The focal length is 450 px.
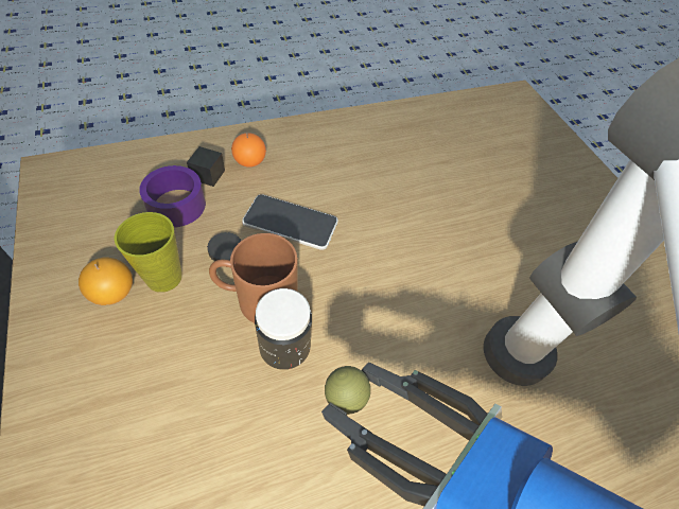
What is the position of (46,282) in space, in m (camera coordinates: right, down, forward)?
(-0.441, 0.042, 0.674)

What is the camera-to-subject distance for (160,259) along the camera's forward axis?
60.6 centimetres

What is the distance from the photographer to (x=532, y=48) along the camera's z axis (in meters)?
2.349

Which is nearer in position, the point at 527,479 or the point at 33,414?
the point at 527,479

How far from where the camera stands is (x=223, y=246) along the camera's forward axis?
2.369 feet

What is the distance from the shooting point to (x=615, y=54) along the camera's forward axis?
237.5cm

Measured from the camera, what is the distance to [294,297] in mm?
568

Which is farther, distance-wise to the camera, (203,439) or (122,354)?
(122,354)

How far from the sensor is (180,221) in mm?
744

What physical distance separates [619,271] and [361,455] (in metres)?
0.287

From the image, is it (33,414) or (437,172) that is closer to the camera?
(33,414)

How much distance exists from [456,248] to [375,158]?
0.251m

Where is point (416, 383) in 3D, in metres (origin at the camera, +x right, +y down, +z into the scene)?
(0.068, 0.114, 0.398)

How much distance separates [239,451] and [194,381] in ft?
0.369

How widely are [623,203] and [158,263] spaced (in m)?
0.539

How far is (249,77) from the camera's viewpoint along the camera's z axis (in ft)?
6.612

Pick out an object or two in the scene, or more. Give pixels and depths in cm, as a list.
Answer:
- cup (146, 241): 66.0 cm
- jar (283, 328): 54.2 cm
- mug (258, 268): 68.3 cm
- phone (291, 222): 76.7 cm

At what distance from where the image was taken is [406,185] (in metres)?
0.851
